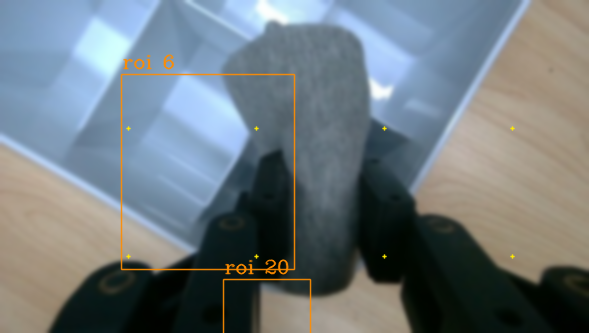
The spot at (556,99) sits 18.9cm from the camera.
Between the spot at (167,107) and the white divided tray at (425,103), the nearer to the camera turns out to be the white divided tray at (425,103).
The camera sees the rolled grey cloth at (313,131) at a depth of 8.5cm.
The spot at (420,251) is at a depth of 6.6cm.
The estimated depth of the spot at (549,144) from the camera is 19.0cm.
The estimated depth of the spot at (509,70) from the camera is 18.8cm.
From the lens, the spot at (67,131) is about 14.0cm away.
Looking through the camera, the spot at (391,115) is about 17.6cm away.
